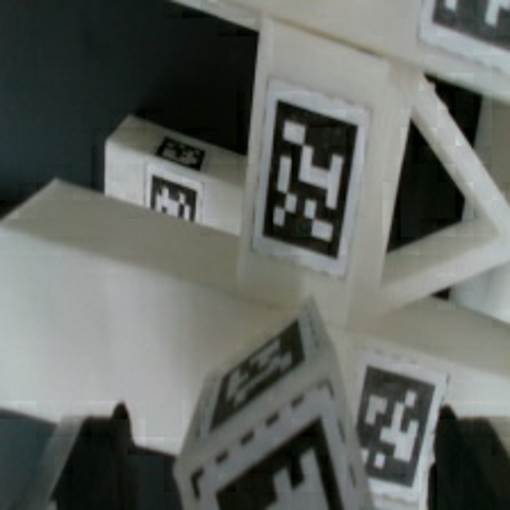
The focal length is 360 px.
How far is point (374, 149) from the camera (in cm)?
8.8
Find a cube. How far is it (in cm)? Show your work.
Pixel: (272, 429)
Endpoints: (184, 442), (345, 403)
Size in the image = √((345 - 184)² + (442 - 403)²) = 166 px
Physical size ≈ 3.1 cm
Distance = focal length · physical size / size in the image = 360 · 3.1 / 166 = 6.7 cm
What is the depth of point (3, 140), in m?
0.18
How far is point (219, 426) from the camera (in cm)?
6.6
